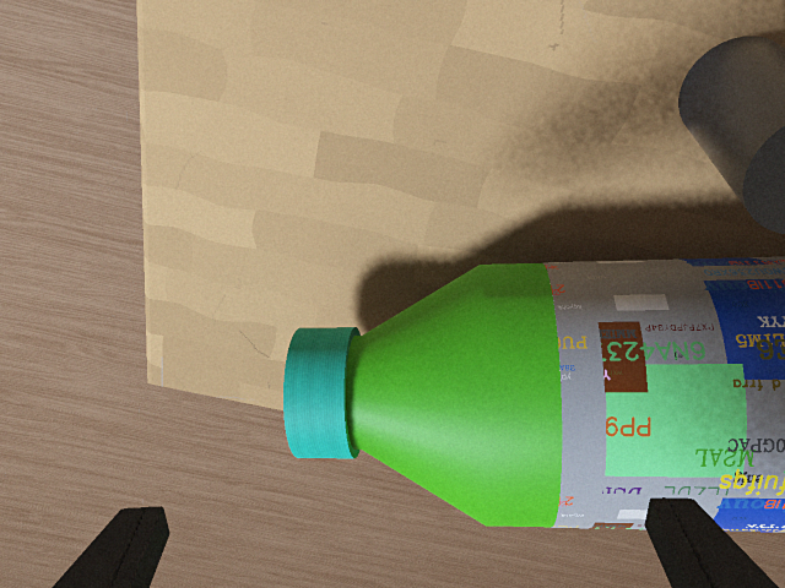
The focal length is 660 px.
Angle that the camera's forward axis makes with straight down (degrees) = 36
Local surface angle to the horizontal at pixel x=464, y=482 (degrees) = 30
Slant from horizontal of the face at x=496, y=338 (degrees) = 65
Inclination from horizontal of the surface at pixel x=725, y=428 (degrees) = 29
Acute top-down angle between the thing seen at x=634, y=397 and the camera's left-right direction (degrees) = 5
